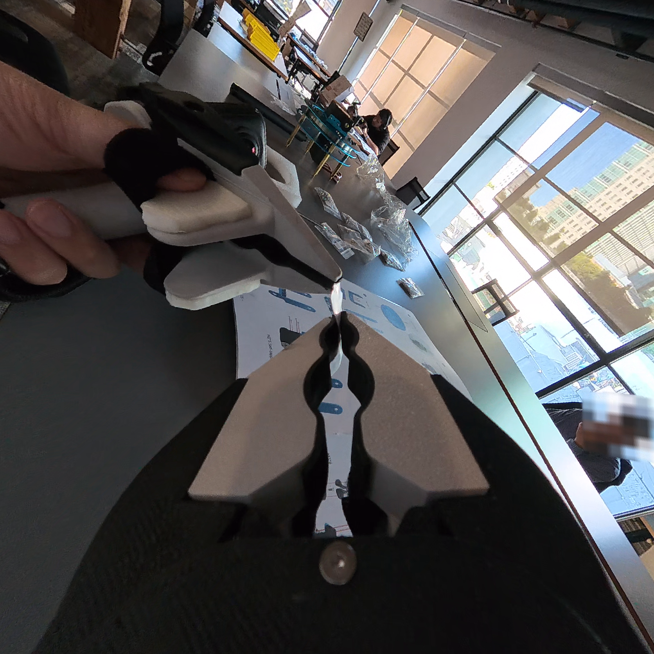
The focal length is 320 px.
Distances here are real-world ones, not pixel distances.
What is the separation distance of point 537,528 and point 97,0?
13.557ft

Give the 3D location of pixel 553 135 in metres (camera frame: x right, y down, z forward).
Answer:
(2.872, -2.398, 3.963)

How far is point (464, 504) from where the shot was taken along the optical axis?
0.194 feet

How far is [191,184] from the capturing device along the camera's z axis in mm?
145

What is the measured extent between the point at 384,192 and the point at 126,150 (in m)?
0.809

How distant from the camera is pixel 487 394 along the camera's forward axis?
454 millimetres

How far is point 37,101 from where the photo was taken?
127 mm

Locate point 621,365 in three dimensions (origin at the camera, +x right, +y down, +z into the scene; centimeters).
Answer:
(271.7, 36.0, 274.0)

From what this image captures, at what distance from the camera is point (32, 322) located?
155 mm

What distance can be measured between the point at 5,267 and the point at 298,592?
17.3 cm

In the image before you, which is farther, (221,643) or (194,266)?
(194,266)

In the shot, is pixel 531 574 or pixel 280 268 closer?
pixel 531 574

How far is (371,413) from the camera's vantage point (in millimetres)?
81

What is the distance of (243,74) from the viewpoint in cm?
70.3

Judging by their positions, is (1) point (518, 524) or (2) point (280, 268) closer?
(1) point (518, 524)

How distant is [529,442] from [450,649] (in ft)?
1.679

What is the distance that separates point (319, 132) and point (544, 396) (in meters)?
3.614

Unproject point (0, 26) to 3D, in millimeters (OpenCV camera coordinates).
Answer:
(-1348, -1241, 1459)

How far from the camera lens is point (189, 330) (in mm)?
206

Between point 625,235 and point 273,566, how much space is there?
432.3 cm

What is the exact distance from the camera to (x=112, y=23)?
281.2cm
